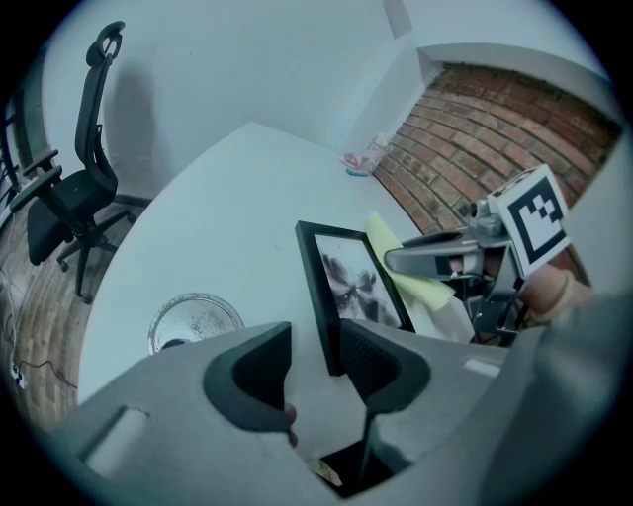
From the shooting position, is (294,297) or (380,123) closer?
(294,297)

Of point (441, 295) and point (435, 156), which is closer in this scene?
point (441, 295)

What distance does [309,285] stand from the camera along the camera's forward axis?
133 millimetres

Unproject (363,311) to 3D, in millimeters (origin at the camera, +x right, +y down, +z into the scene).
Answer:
(45, 58, 131)

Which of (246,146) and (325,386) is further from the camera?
(246,146)

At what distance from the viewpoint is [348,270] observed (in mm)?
156

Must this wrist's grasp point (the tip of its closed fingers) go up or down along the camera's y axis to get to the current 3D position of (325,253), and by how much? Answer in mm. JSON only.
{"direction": "up", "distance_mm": 50}

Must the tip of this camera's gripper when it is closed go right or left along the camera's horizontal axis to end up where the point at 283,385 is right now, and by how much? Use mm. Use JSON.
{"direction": "left", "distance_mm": 31}

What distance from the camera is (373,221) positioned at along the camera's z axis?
0.602 feet

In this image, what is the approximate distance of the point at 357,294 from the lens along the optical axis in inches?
5.55

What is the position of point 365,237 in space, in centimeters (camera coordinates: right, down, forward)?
(7.2, -1.9, 20.7)

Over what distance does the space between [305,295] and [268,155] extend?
30.4cm

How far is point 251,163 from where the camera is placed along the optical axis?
9.08 inches

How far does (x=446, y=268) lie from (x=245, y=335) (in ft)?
0.577

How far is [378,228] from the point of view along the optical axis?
0.180 m

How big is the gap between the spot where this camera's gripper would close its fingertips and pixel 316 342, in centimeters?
2.0

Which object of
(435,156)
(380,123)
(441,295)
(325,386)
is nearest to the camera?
(325,386)

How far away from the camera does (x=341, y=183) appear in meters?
0.358

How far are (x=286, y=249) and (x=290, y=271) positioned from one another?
0.025m

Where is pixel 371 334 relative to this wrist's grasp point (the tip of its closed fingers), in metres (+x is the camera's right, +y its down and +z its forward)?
(0.025, -0.004, -0.033)

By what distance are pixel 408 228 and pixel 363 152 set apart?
15.94 inches

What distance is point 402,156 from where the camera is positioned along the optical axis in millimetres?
520

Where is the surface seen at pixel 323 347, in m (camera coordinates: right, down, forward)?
(0.007, 0.074, 0.103)

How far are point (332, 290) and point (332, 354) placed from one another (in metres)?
0.054

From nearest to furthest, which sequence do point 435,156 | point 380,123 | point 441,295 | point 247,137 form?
point 441,295
point 247,137
point 435,156
point 380,123

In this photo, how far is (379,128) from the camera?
1.800ft
